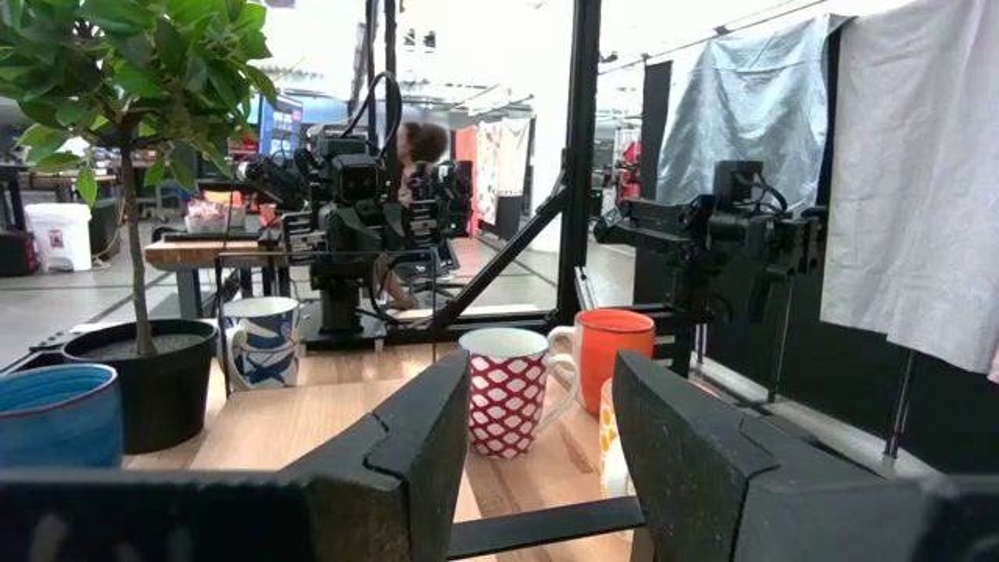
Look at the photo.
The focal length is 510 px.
What is the projected distance from the fingertips to the orange-rimmed mug near (609,330) along the approach direction? [cm] Answer in a sentence. Answer: It's 38.3cm.
What lateral offset do the fingertips have to make up to be aligned with the orange-rimmed mug near (609,330)? [cm] Answer in a sentence. Answer: My estimate is 9.9cm to the right.
